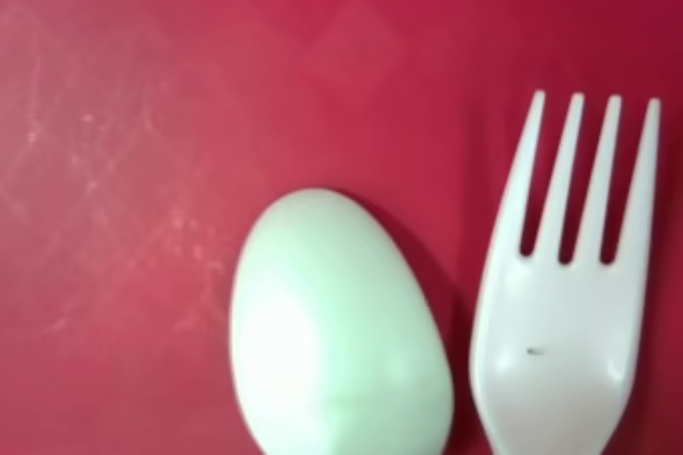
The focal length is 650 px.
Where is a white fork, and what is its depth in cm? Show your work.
Location: (559, 311)
Endpoints: (472, 375), (627, 395)
Span in the image = sqrt((627 - 472)^2 + (395 - 375)^2) = 156 px
Real span: about 2.4 cm
Depth = focal length * real span / span in the image = 650 * 2.4 / 156 = 10.0 cm
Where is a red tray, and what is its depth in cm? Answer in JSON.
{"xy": [61, 111], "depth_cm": 10.5}
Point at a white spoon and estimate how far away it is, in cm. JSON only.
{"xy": [341, 375], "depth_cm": 10.1}
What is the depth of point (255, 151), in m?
0.103
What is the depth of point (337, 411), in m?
0.102
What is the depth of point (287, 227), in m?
0.100
